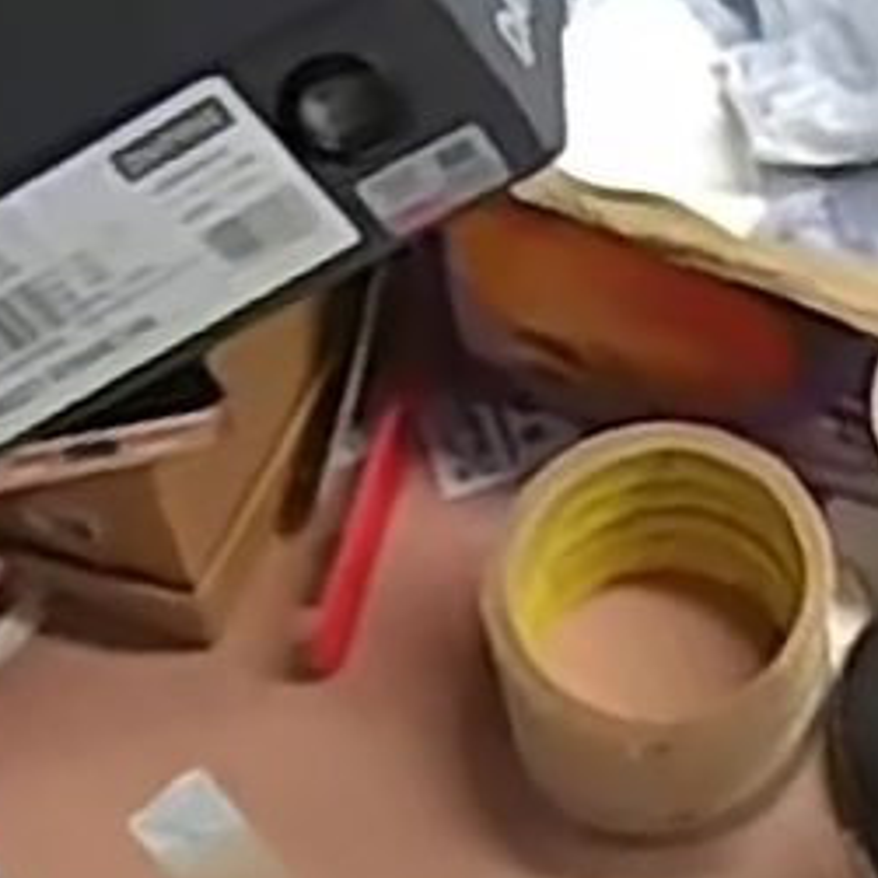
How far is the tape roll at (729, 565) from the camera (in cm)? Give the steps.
Edges: (658, 420), (658, 839)
Real span ~ 11.3 cm
Span in pixels = 839 - 420 = 419 px
Focal length ~ 2420 px
Distance = focal length * real span / span in pixels = 2420 * 11.3 / 419 = 65.3 cm
